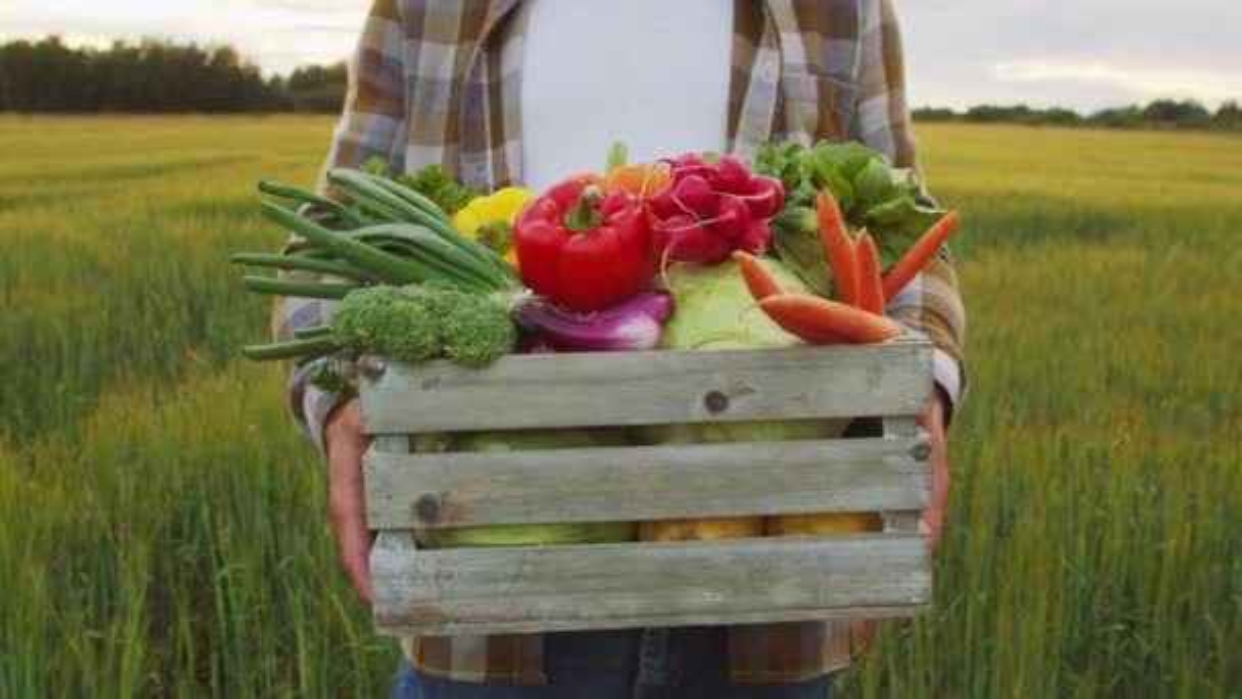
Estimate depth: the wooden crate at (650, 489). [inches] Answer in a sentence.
From the viewpoint of this photo, the wooden crate at (650, 489) is 59.7 in away.

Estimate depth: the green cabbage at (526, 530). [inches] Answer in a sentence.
From the viewpoint of this photo, the green cabbage at (526, 530) is 61.1 in away.

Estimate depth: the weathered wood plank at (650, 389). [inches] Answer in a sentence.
From the viewpoint of this photo, the weathered wood plank at (650, 389) is 58.8 in away.

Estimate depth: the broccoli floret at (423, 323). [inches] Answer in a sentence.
From the viewpoint of this photo, the broccoli floret at (423, 323) is 57.9 in away.

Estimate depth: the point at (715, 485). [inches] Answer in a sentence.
From the viewpoint of this photo, the point at (715, 485) is 60.0 in away.

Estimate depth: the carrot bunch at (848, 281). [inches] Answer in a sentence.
From the viewpoint of this photo, the carrot bunch at (848, 281) is 60.9 in away.

